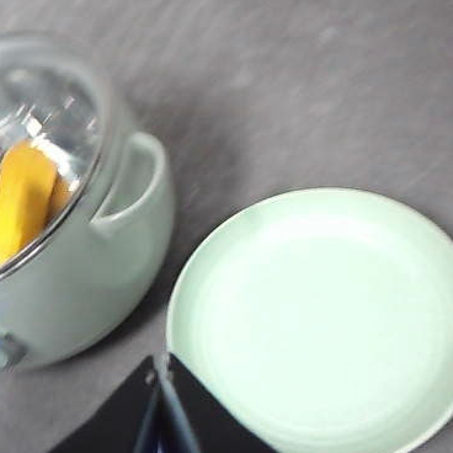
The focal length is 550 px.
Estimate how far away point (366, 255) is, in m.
0.396
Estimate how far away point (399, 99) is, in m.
0.457
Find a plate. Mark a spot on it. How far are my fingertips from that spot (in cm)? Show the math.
Where the fingertips would meet: pixel (160, 368), depth ≈ 13.4 cm
Plate: pixel (328, 313), depth ≈ 38.8 cm
Ahead = object depth - fingertip depth = 38.8 - 13.4 = 25.4 cm
Right of the fingertips ≈ 11.7 cm
Down from the fingertips ≈ 1.0 cm
Straight-line distance = √(ahead² + right² + down²) = √(25.4² + 11.7² + 1.0²) = 28.0 cm
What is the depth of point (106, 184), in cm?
35.6
